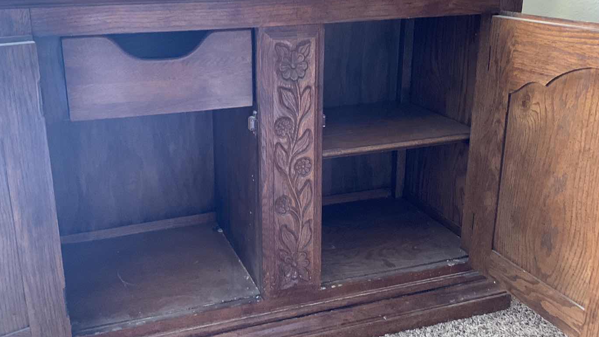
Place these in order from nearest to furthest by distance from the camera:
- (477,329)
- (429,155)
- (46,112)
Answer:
1. (46,112)
2. (477,329)
3. (429,155)

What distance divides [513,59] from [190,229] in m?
0.79

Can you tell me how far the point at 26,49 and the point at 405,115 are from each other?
0.86 meters

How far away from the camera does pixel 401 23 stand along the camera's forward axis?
149 centimetres

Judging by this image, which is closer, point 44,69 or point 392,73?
point 44,69

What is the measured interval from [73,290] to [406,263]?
2.19 ft

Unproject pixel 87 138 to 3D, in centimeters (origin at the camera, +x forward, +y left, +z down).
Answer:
(132, 46, -7)

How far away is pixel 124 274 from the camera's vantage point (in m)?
1.23

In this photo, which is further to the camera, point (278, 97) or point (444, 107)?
point (444, 107)

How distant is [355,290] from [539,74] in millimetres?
521

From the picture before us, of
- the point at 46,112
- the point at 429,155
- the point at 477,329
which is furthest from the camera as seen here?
the point at 429,155

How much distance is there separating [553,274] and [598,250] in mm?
111

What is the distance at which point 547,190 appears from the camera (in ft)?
3.50

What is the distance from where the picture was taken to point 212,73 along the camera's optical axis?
39.1 inches

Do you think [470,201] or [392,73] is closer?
[470,201]

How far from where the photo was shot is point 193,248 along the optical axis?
1339mm

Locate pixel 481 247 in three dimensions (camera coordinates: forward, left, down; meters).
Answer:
(1.25, -0.36, 0.16)

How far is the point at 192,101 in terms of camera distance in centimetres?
99

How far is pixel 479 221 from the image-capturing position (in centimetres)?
124

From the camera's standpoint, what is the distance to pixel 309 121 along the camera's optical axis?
3.50 feet

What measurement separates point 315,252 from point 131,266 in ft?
1.29

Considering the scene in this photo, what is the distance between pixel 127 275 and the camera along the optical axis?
4.03 ft

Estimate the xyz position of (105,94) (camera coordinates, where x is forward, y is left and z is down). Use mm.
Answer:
(933, 299, -115)
